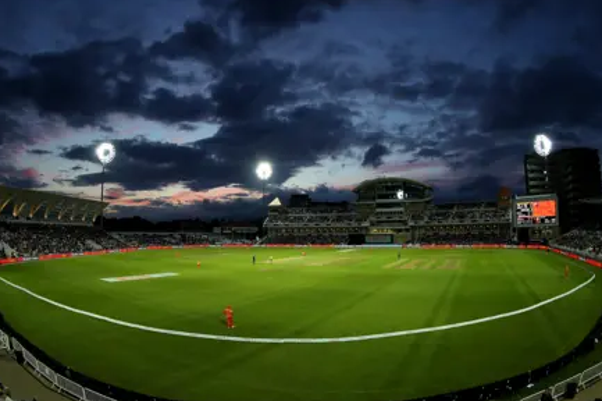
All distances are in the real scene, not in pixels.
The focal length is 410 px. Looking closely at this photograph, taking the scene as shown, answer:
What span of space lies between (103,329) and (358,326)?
1453 centimetres

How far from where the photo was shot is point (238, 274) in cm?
4660

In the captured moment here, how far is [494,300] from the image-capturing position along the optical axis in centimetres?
3100

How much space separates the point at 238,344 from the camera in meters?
20.5

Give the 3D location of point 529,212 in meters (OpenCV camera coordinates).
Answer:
(41.46, 2.24, 77.38)

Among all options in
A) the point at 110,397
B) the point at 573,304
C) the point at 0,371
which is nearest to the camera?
the point at 110,397

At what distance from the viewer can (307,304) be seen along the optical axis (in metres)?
30.1

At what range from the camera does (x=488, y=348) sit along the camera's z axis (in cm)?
1991

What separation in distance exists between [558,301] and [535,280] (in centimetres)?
1052

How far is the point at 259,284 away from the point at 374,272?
51.0 ft

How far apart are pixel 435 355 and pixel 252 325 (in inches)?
405

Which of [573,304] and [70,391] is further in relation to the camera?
[573,304]

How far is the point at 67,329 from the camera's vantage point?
914 inches

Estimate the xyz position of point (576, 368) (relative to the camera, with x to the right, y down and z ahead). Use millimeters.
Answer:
(11472, 7026, 17806)

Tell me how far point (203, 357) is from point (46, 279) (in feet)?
106

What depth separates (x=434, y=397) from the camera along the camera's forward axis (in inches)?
530

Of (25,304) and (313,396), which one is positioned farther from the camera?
(25,304)

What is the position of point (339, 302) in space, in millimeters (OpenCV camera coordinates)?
(2804, 7531, 30486)

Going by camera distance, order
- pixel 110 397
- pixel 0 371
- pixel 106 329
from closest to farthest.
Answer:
pixel 110 397, pixel 0 371, pixel 106 329

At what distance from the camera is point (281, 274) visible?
46.9 meters

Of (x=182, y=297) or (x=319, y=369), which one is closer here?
(x=319, y=369)

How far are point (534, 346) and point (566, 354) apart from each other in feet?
7.30

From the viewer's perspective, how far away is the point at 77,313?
26.8 meters
